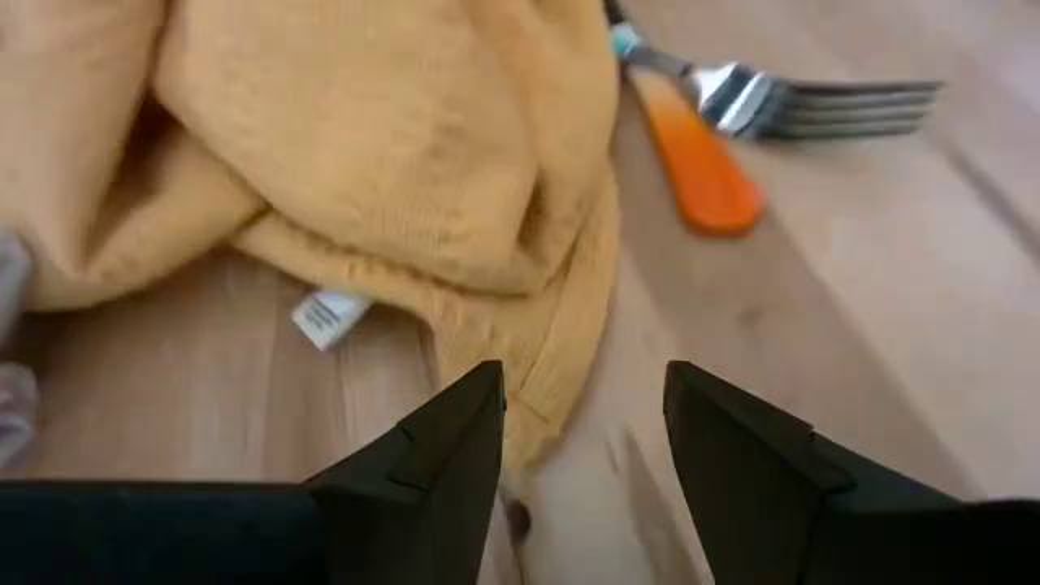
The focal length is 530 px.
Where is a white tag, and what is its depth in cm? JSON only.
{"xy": [330, 317], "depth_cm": 14.6}
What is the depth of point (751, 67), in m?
0.182
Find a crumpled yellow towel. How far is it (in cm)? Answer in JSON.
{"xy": [374, 147], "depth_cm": 12.0}
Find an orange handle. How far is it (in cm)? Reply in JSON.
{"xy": [699, 163], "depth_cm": 15.9}
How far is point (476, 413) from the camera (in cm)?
7.9
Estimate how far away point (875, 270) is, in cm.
13.8
